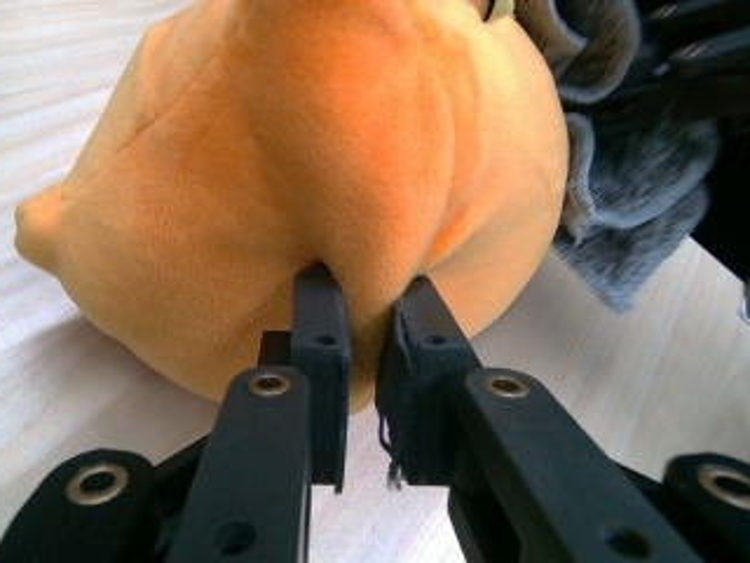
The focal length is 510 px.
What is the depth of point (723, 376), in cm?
27.9
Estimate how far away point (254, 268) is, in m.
0.098
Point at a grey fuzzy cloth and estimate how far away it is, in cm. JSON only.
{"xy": [636, 193], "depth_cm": 15.9}
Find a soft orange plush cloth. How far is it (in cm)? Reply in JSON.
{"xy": [333, 132], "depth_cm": 8.3}
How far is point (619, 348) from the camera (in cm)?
25.7
